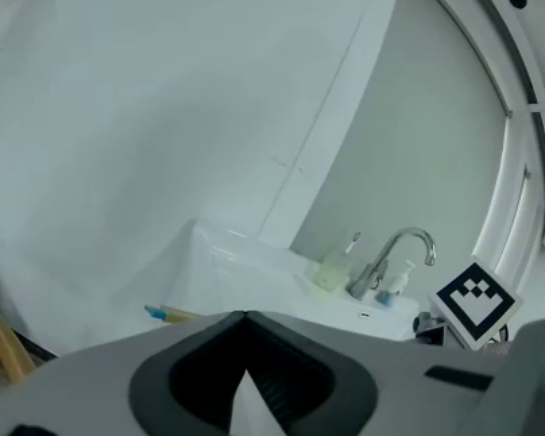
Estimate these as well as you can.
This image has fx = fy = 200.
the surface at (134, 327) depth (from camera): 45.5 centimeters
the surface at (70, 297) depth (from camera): 37.7 centimeters
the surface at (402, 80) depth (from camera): 69.9 centimeters
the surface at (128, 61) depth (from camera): 31.8 centimeters
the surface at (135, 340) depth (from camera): 6.3 centimeters
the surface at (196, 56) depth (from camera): 36.4 centimeters
